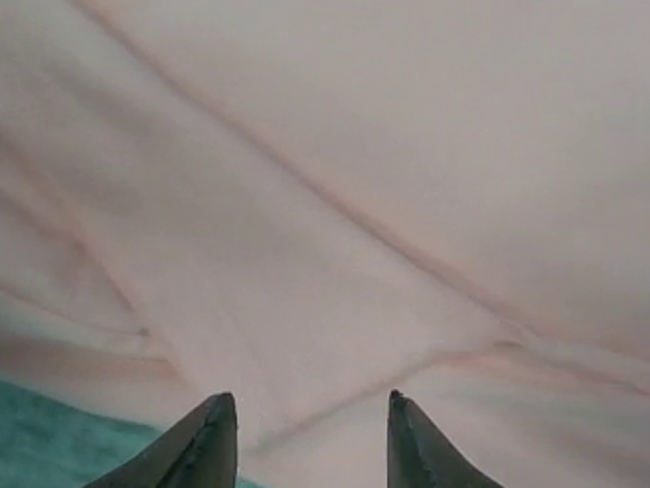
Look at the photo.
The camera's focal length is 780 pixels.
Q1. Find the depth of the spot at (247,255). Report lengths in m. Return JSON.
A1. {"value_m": 0.259}

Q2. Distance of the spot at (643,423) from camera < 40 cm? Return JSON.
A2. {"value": true}

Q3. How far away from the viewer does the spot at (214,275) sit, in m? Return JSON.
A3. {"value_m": 0.262}

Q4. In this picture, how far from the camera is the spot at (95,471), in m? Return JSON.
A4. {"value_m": 0.277}

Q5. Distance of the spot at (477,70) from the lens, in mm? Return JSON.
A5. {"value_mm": 239}

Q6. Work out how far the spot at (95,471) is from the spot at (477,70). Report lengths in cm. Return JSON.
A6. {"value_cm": 19.1}

